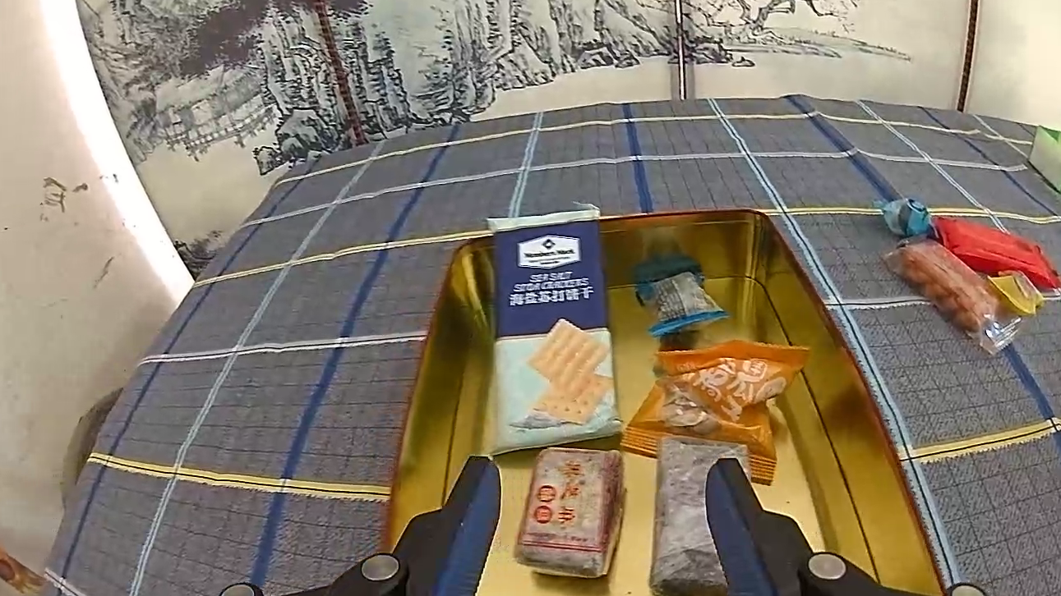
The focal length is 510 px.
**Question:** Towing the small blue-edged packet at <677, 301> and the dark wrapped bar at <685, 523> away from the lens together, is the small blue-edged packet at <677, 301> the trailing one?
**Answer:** No

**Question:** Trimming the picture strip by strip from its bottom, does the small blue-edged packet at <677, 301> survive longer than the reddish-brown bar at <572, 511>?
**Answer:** Yes

